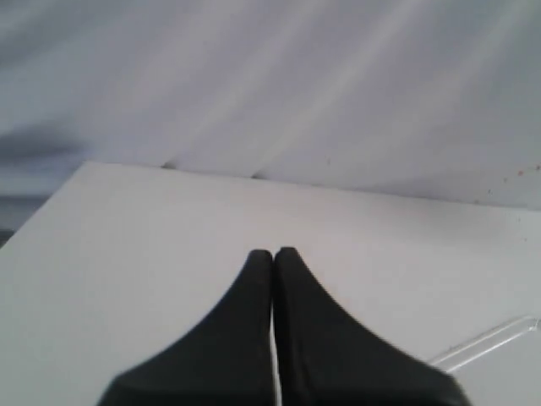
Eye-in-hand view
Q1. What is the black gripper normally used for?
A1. Grasping and holding objects

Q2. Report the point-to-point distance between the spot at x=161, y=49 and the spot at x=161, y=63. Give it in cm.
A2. 2.7 centimeters

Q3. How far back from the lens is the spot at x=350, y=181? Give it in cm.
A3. 82.1 centimeters

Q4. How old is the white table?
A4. The photo doesn't show how old the table is, so I can't tell.

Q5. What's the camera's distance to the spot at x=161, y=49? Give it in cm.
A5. 71.4 centimeters

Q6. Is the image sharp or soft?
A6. Somewhat soft and blurry

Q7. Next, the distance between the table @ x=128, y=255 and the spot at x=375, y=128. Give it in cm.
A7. 47.6 centimeters

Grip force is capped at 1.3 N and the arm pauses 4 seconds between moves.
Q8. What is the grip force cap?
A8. 1.3 N

